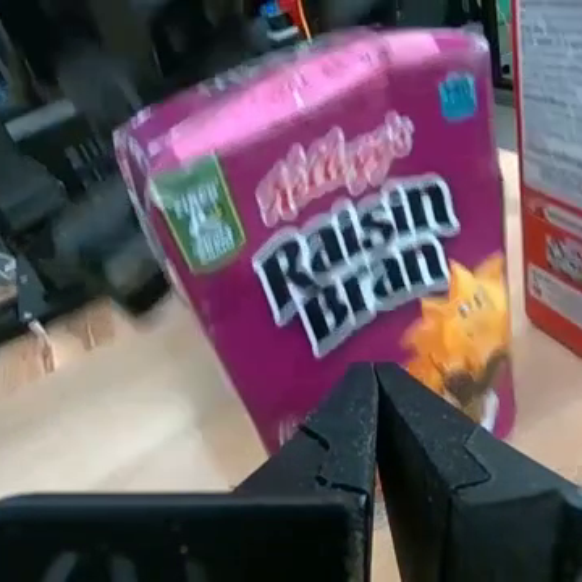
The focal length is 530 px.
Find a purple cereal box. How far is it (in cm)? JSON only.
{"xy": [312, 177], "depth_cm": 9.9}
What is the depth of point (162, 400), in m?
0.231
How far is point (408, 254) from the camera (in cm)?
11.5
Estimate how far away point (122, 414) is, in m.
0.230
